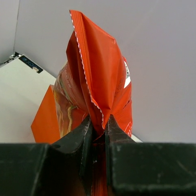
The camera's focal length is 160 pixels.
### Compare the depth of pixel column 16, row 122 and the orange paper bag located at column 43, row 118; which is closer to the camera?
orange paper bag located at column 43, row 118

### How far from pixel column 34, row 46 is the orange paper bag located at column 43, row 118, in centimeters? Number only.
38.1

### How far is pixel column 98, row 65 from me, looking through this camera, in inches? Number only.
4.6

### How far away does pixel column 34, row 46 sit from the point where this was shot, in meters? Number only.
0.707

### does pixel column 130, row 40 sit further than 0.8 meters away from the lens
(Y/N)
N.

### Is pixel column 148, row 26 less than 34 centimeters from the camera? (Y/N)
N.

